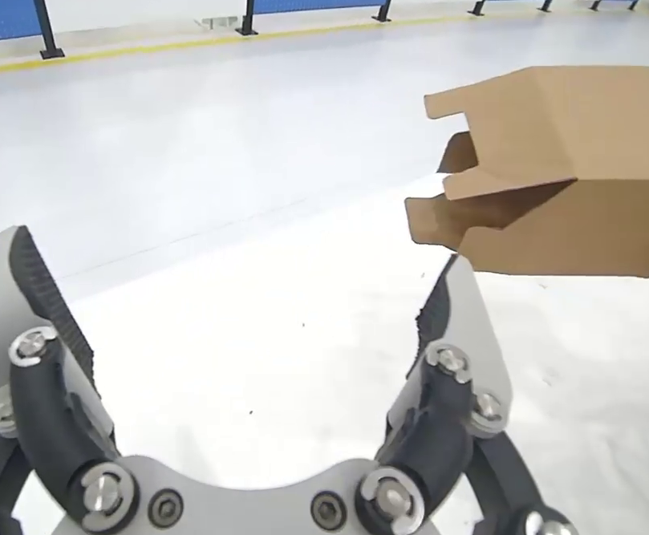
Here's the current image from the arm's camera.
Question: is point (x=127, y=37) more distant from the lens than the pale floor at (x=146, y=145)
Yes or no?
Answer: yes

